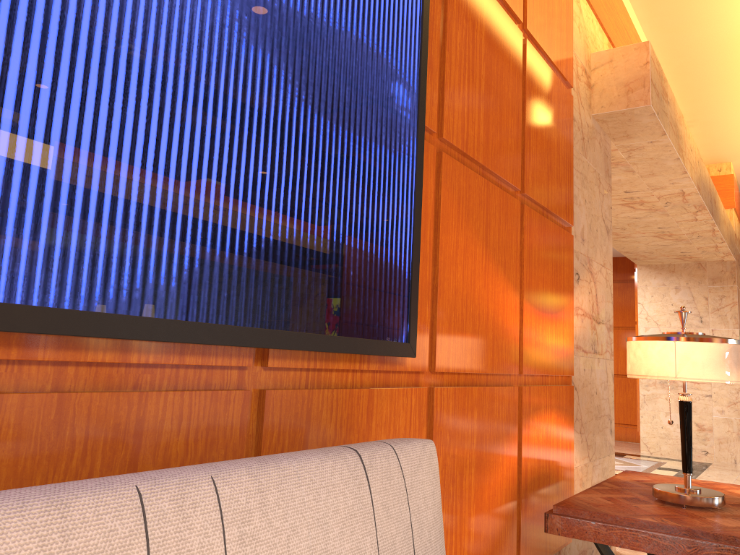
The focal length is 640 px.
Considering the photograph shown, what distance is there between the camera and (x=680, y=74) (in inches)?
260

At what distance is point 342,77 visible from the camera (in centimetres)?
164

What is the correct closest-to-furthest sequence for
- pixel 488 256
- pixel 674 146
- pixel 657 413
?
1. pixel 488 256
2. pixel 674 146
3. pixel 657 413

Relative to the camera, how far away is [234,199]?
51.2 inches

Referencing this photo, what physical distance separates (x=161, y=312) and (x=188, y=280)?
0.08 m

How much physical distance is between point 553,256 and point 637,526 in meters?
1.31

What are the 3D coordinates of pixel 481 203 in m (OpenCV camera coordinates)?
(0.43, -0.19, 2.47)

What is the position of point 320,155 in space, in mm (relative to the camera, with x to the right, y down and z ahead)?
(-120, -232, 1546)

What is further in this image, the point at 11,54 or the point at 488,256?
the point at 488,256

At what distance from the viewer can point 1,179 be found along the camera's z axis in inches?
36.1

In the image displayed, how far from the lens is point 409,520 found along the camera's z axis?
1342 millimetres

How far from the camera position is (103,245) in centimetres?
105

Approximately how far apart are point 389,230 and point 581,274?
228cm

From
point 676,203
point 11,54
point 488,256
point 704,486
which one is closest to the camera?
point 11,54

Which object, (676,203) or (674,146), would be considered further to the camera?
(676,203)

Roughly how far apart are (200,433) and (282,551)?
0.33 metres

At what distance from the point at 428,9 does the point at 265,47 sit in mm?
835

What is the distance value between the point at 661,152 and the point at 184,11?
4.33 m

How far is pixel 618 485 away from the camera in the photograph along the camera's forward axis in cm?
296

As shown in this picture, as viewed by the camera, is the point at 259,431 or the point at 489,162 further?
the point at 489,162

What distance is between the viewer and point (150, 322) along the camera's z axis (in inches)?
43.7

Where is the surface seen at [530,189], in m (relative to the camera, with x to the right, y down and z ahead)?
(0.74, -0.29, 2.94)

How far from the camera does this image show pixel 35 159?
3.15 ft
